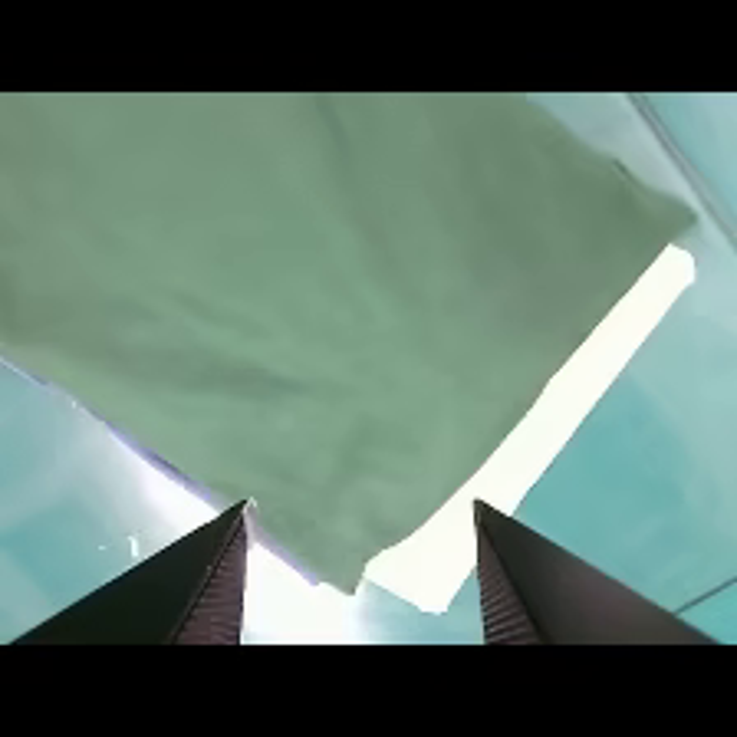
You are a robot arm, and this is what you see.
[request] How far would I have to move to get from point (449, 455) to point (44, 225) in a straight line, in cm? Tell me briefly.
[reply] The vector from point (449, 455) to point (44, 225) has a length of 23.3 cm.
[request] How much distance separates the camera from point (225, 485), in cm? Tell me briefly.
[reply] Relative to the camera, point (225, 485) sits at a depth of 40.8 cm.
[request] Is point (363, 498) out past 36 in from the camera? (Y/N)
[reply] N.
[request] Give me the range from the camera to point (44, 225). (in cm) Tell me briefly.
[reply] The depth of point (44, 225) is 37.4 cm.
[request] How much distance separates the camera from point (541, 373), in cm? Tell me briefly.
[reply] From the lens, point (541, 373) is about 36.7 cm away.
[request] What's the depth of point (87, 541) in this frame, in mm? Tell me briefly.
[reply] The range from the camera to point (87, 541) is 416 mm.
